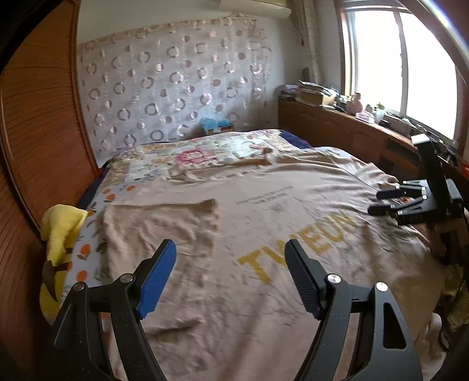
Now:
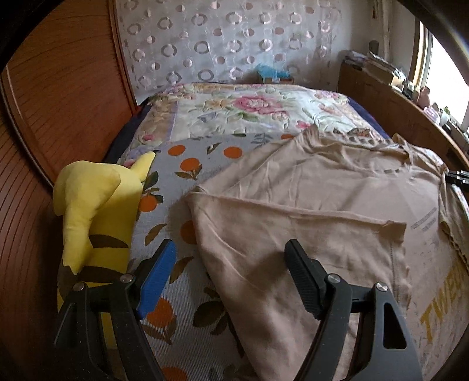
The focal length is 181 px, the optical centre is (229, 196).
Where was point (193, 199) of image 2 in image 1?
[106, 208]
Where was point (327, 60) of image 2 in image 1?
[263, 101]
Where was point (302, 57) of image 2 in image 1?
[239, 103]
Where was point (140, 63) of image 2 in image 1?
[100, 127]
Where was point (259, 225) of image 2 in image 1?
[126, 213]
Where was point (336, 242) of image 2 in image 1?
[160, 215]
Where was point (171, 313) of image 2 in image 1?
[88, 248]
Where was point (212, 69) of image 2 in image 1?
[162, 129]
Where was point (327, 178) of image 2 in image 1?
[171, 189]
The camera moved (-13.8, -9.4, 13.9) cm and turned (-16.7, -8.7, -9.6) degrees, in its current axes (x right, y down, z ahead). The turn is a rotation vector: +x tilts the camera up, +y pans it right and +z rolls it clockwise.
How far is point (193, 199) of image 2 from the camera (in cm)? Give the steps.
In image 1: (106, 208)
Lens distortion: too large to triangulate
Depth by eye: about 14.0 cm
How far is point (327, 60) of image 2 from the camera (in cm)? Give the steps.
In image 1: (263, 101)
Lens distortion: too large to triangulate
Depth by eye: about 129.0 cm
